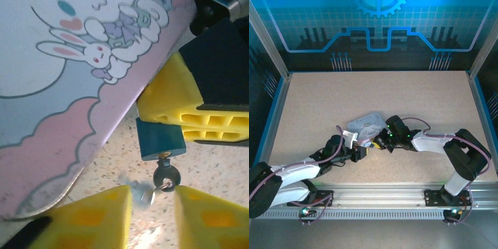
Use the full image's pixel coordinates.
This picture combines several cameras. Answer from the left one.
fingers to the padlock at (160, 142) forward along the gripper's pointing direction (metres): 0.025
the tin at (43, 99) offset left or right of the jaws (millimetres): left by 38
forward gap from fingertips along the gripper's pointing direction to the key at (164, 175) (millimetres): 15
